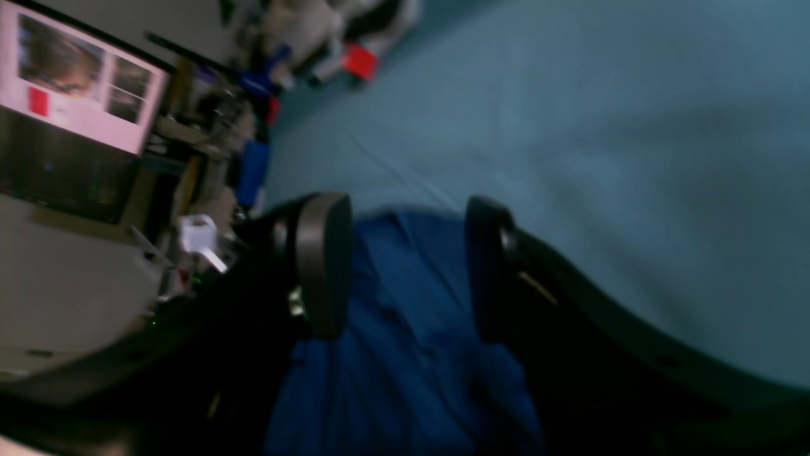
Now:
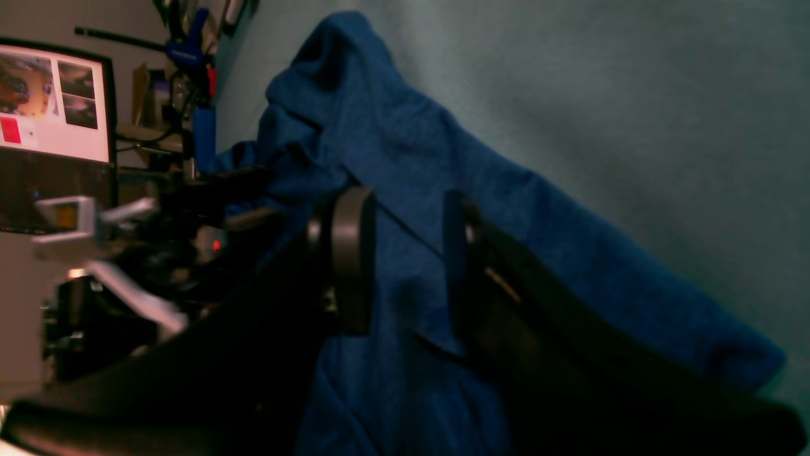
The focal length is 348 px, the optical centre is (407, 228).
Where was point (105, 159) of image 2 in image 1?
[135, 152]
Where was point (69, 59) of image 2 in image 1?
[130, 57]
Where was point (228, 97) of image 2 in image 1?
[294, 151]
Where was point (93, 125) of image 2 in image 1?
[134, 120]
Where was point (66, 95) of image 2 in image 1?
[113, 87]
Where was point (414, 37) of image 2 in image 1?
hidden
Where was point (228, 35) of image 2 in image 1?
[310, 86]
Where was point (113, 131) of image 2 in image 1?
[153, 130]
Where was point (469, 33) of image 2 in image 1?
hidden
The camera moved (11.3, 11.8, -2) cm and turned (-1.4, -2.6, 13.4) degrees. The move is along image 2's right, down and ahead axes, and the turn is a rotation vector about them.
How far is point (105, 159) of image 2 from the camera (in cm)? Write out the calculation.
In image 1: (135, 152)
Lens distortion: small
With the camera's turn undone = (135, 152) rotated by (1.4, 2.6, -13.4) degrees = (148, 207)
Parallax in y = 207 - 159 = 48 px
Pixels from centre = 207 - 228 = -21 px
Depth = (focal length * move down - pixels from centre * move ahead) / parallax = (348 * 11.8 - (-21) * (-2)) / 48 = (4106.4 - 42) / 48 = 4064.4 / 48 = 84.7 cm
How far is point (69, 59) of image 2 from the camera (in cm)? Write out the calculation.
In image 1: (130, 57)
Lens distortion: small
With the camera's turn undone = (130, 57) rotated by (1.4, 2.6, -13.4) degrees = (121, 118)
Parallax in y = 118 - 59 = 59 px
Pixels from centre = 118 - 228 = -110 px
Depth = (focal length * move down - pixels from centre * move ahead) / parallax = (348 * 11.8 - (-110) * (-2)) / 59 = (4106.4 - 220) / 59 = 3886.4 / 59 = 65.9 cm
